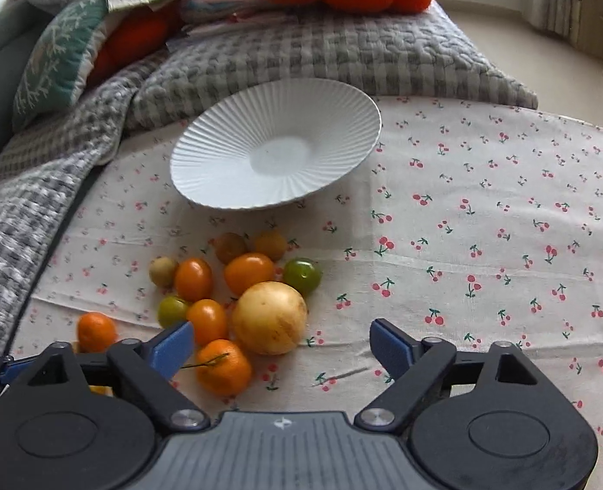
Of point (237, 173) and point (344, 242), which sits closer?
point (344, 242)

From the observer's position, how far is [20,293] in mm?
279

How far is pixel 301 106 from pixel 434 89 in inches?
6.72

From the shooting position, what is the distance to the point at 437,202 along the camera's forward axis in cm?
26.9

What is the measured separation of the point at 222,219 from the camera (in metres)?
0.302

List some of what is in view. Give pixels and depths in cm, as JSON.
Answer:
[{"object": "stemmed tangerine", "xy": [224, 367], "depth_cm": 18.8}, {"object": "white ribbed plate", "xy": [206, 158], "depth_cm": 32.1}]

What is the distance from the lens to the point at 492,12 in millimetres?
1500

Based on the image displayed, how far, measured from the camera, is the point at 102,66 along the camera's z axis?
19.20 inches

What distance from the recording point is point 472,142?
306mm

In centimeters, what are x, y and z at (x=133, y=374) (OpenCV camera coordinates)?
(-4.2, 3.3, 6.8)

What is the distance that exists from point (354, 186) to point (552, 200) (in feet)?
0.676

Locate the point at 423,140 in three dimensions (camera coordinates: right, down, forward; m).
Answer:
(0.131, -0.111, 0.316)

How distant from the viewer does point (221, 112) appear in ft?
1.155

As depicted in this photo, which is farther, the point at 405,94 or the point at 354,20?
the point at 354,20

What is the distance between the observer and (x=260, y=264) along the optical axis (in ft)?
0.768

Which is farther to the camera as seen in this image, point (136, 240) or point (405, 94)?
point (405, 94)

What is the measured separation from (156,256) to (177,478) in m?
0.282

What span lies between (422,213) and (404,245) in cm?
3.9
